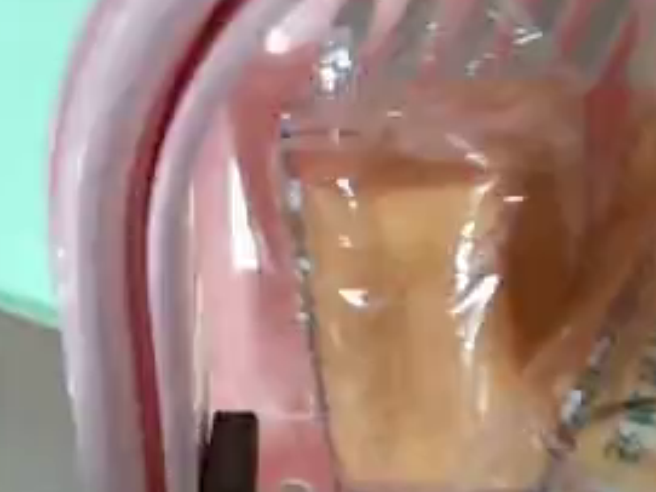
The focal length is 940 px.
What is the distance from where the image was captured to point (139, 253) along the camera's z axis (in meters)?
0.10

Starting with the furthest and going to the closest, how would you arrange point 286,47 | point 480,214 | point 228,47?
1. point 480,214
2. point 286,47
3. point 228,47

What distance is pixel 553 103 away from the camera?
9.68 inches

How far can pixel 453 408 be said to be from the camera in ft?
0.83

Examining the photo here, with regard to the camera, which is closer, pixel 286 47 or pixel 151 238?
pixel 151 238

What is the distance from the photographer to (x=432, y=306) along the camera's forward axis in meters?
0.25

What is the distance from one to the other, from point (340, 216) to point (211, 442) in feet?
0.35

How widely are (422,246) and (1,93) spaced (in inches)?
16.76

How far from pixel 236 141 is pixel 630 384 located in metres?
0.13

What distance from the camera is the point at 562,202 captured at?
25.3cm

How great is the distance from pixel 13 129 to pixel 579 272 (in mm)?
439

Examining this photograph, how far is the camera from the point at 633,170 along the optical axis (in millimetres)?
251

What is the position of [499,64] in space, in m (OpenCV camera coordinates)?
(0.044, -0.047, 0.241)

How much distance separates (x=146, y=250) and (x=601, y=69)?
0.579ft

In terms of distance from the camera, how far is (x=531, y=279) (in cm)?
25.4

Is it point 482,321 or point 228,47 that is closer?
point 228,47

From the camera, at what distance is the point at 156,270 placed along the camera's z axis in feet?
0.33

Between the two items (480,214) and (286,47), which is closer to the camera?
(286,47)

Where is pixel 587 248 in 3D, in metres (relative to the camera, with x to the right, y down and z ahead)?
(0.068, 0.000, 0.256)

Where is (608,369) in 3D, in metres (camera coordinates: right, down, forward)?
(0.073, 0.031, 0.258)

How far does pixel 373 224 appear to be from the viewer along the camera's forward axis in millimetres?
241

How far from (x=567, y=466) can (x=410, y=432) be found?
43 millimetres

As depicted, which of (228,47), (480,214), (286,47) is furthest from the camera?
(480,214)
